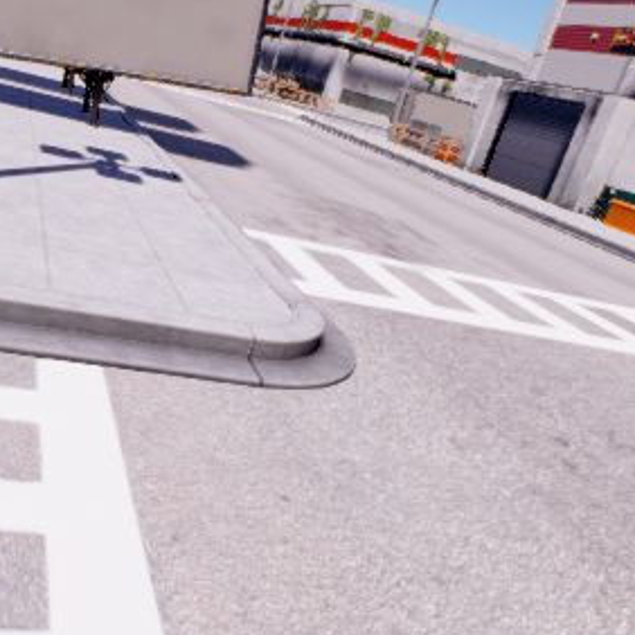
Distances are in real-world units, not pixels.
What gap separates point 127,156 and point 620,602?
10.9 metres

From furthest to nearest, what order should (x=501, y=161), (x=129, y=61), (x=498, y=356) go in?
(x=501, y=161)
(x=129, y=61)
(x=498, y=356)

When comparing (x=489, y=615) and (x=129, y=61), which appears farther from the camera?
(x=129, y=61)

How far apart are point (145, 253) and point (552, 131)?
3042 centimetres

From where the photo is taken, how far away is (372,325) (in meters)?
8.84

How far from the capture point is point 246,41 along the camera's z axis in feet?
51.9

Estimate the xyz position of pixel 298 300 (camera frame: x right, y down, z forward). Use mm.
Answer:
(-259, -208, 7789)

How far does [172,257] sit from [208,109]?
2724 centimetres

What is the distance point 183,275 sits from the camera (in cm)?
739

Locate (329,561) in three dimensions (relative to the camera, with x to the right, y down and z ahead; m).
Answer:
(0.03, 1.37, 4.27)

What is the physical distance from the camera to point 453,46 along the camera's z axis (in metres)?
73.8

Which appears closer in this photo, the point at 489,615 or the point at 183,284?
the point at 489,615

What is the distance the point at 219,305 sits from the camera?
6904mm

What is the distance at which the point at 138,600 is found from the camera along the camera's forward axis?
3.43 meters

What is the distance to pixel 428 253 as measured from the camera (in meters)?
14.5

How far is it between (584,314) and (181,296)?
8.83 m

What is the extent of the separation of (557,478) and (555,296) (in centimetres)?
831

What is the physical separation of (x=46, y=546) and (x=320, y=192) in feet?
49.8

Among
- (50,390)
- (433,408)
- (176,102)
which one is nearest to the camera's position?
(50,390)

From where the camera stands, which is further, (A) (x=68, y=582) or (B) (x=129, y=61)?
(B) (x=129, y=61)

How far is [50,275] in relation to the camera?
615cm

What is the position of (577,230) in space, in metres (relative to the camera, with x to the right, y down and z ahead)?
(8.37, -3.03, 25.75)

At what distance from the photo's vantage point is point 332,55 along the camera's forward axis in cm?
7143
